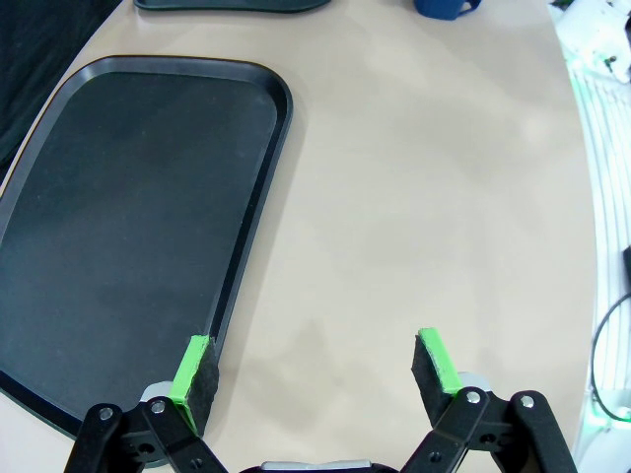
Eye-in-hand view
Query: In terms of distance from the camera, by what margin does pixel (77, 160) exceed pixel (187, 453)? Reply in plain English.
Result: The camera's distance to pixel (77, 160) is greater than its distance to pixel (187, 453) by 7.8 inches.
